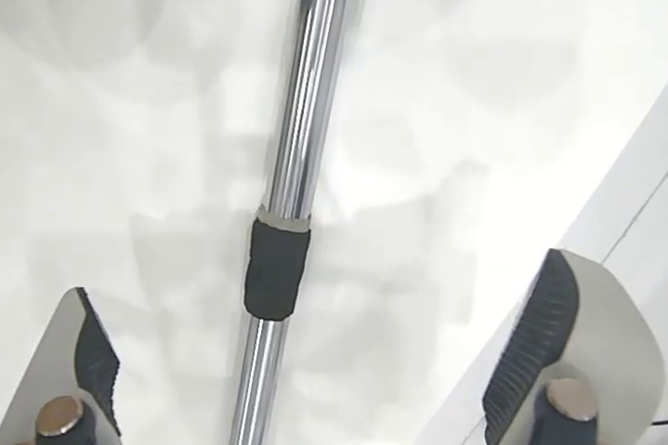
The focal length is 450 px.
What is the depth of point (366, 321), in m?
0.17
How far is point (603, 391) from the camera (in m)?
0.08
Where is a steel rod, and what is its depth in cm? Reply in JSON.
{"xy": [293, 156], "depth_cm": 14.3}
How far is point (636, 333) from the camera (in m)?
0.08
